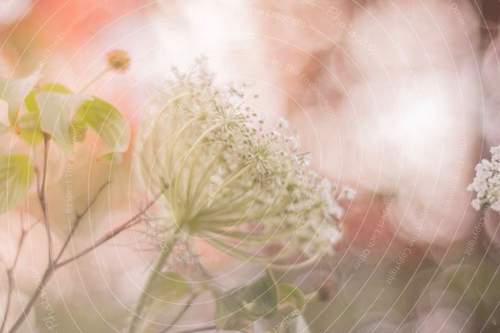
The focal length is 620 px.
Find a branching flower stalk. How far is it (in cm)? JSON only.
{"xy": [228, 182], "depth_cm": 24.2}
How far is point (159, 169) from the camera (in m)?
0.245
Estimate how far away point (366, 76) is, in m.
0.252
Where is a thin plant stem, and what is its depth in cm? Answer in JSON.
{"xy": [140, 308], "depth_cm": 24.5}
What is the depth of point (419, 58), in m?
0.253
